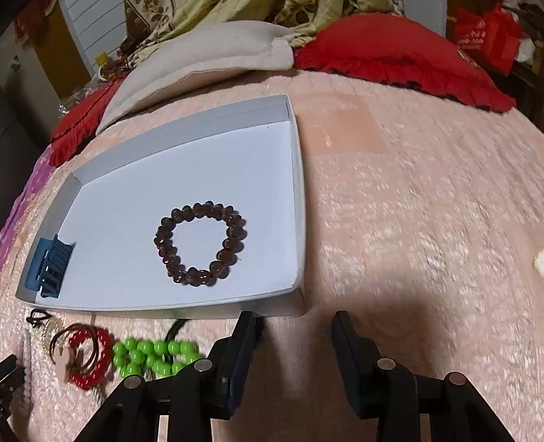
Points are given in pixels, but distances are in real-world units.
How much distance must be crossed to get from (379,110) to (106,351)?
340 mm

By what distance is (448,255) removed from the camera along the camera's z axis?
0.123 metres

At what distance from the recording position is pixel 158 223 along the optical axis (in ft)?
0.601

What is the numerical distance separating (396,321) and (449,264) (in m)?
0.053

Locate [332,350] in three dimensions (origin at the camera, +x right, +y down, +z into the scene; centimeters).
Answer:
(3.0, 6.5, 10.8)

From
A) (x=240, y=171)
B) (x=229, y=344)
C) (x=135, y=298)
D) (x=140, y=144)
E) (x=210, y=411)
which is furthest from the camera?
(x=140, y=144)

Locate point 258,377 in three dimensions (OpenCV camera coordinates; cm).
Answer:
(-0.8, 7.9, 10.6)

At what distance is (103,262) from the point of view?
17.5 centimetres

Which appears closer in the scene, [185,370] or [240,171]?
[185,370]

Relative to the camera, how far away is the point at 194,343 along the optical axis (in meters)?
0.124

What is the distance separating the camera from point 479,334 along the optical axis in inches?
3.48

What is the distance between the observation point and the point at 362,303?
0.391 ft

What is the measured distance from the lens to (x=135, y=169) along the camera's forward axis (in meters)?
0.249

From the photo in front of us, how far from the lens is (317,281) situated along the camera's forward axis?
133 mm

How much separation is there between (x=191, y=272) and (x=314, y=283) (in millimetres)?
75

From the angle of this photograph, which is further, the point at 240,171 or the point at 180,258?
the point at 240,171

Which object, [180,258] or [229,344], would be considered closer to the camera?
[229,344]

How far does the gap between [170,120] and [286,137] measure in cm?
22.2

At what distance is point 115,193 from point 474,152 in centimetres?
38.2

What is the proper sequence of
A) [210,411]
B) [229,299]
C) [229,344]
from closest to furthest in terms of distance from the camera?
[210,411]
[229,344]
[229,299]

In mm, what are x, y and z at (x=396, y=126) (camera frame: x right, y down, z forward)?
(125, -102, 214)

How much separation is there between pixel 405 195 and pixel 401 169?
0.098 feet

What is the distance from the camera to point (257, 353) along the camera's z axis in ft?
0.376
